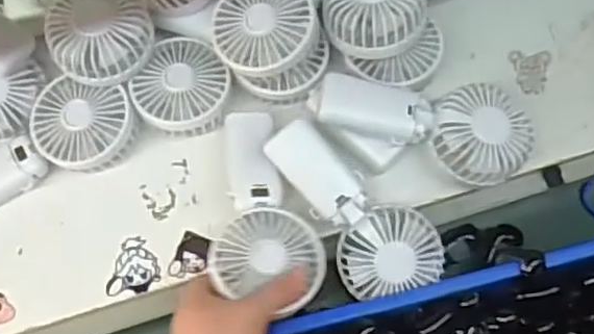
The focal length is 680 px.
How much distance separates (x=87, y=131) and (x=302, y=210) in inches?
7.73

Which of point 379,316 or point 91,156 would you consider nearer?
point 379,316

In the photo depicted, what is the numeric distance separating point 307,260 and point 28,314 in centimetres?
24.2

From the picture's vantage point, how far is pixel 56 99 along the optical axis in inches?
23.34

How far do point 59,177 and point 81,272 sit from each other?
88mm

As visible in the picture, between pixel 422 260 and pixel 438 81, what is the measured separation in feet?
0.556

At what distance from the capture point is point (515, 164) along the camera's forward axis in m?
0.557

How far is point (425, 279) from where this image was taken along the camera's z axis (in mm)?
549

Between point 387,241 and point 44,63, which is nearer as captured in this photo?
point 387,241

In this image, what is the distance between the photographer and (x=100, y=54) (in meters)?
0.557

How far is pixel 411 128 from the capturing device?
56.1 centimetres

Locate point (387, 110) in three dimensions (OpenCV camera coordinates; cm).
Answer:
(7.5, -4.7, 56.3)

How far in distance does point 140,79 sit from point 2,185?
14.8 cm

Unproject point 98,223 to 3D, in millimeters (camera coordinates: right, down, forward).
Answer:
(-174, 49, 591)

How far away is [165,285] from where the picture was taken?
0.572m

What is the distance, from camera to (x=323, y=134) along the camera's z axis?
57.2 centimetres

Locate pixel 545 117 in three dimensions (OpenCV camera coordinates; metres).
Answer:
(0.226, -0.046, 0.614)

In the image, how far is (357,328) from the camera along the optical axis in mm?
521

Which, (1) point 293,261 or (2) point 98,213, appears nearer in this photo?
(1) point 293,261

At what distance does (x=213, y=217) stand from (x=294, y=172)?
89 millimetres

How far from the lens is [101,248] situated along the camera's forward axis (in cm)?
58.4
